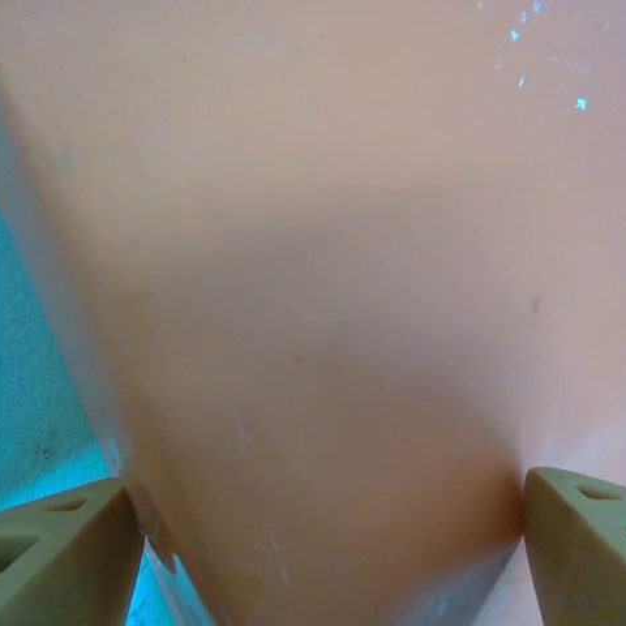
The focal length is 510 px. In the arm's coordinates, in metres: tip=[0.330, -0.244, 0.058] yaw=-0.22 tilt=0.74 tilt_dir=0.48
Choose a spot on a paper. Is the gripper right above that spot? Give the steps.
Paper: at (341, 261)
Where the gripper would land: (326, 495)
Offset right in the picture ≈ 0.004 m
Offset up in the picture ≈ 0.044 m
Picture right, in the arm's axes = (cos(yaw), sin(yaw)) = (cos(-0.22), sin(-0.22)) = (0.976, -0.218)
Picture up, in the arm's axes = (-sin(yaw), cos(yaw)) = (0.218, 0.976)
Move = offset right · picture right + offset up · picture up = 0.004 · (0.976, -0.218) + 0.044 · (0.218, 0.976) = (0.013, 0.042) m
Target = tip + move = (0.330, -0.244) + (0.013, 0.042) = (0.343, -0.202) m
Length of the move = √(0.013² + 0.042²) = 0.044 m
Lined up (within 0.02 m)? 0.044 ≥ 0.02, so no
